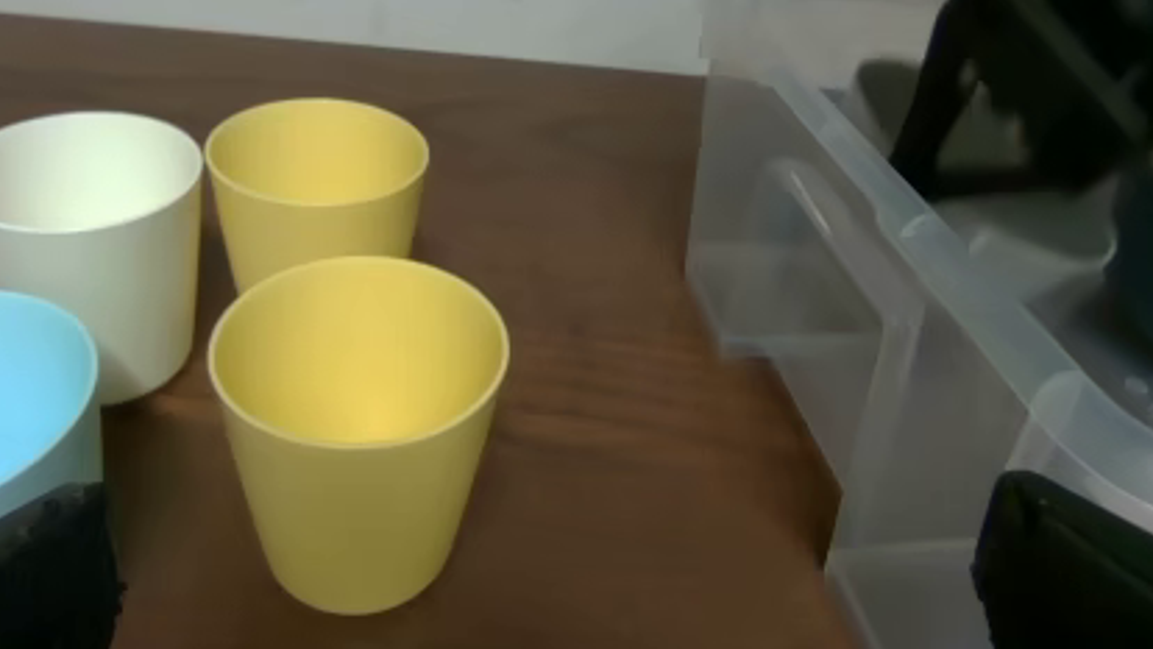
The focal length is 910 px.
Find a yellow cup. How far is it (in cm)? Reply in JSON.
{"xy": [360, 352], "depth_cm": 27.3}
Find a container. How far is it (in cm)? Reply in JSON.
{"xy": [965, 371], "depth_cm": 20.0}
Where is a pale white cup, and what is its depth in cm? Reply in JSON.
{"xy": [73, 188], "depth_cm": 32.5}
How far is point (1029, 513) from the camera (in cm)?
8.6
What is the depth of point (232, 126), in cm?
32.4
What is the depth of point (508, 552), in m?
0.286
